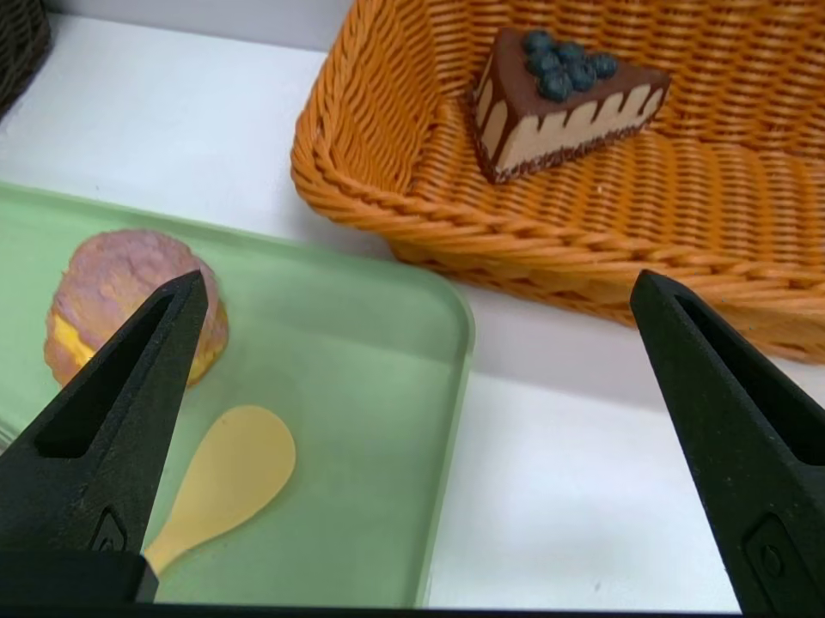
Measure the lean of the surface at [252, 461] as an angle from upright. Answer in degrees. 79
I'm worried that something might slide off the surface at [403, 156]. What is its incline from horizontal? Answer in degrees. 63
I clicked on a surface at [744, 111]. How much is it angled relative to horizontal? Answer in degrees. 68
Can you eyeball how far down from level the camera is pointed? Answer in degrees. 59
